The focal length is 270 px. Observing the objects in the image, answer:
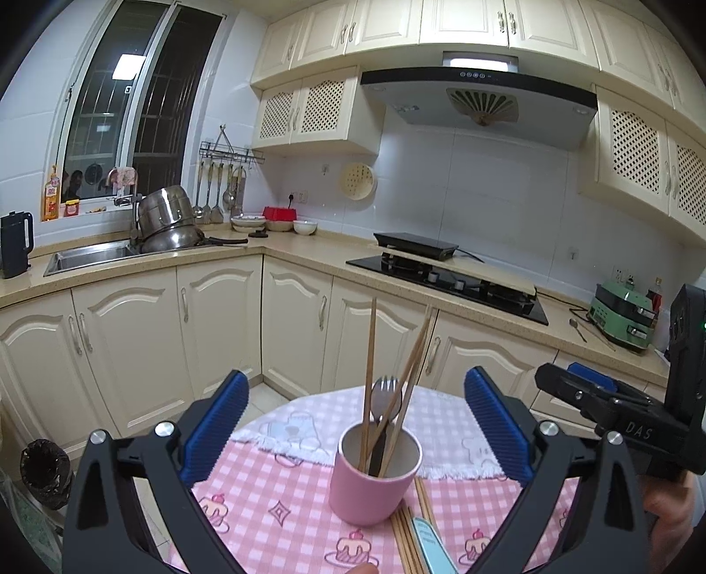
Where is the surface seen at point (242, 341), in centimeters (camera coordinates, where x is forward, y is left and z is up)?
(123.0, 55.2, -22.3)

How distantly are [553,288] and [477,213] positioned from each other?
0.529 metres

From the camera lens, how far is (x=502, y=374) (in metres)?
0.732

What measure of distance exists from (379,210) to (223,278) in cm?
90.2

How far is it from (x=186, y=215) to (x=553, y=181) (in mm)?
1702

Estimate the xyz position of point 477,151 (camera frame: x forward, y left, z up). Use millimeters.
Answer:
(1111, -599, 713)

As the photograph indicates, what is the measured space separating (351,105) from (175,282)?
1.098 metres

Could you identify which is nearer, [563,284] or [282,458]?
[282,458]

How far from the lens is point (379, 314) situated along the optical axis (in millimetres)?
930

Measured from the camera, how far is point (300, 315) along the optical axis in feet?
3.730

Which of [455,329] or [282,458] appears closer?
[282,458]

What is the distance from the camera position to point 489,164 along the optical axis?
3.602 ft

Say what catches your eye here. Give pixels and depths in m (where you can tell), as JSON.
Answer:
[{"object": "sink", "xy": [88, 256]}, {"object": "hob", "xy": [446, 278], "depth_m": 0.984}, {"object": "bin", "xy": [46, 473]}, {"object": "metal fork", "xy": [385, 398], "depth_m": 0.258}, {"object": "green appliance", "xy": [622, 314]}, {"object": "pink checked cloth", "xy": [274, 508], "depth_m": 0.226}]

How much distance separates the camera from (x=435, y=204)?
4.242ft

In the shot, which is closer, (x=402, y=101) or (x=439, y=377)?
(x=439, y=377)

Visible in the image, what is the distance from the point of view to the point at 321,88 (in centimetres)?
113.2

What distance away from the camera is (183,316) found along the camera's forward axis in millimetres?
911

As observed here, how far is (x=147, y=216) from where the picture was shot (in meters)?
0.892
